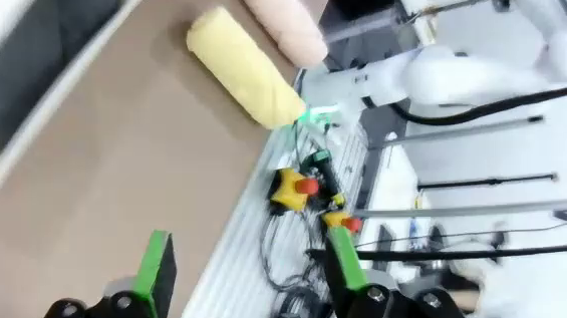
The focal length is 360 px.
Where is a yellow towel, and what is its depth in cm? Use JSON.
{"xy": [218, 39], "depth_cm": 49.7}
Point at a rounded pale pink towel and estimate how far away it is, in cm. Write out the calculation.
Pixel: (278, 9)
Edges: (266, 30), (301, 4)
Size in pixels = √((301 − 266)² + (30 − 4)²) = 44 px
Real size ≈ 8.0 cm
Distance = focal length × real size / size in pixels = 360 × 8.0 / 44 = 65.5 cm
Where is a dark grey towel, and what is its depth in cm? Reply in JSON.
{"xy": [68, 12], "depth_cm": 29.3}
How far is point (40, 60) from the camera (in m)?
0.285
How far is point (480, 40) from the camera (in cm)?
272.1
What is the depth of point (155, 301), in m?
0.108
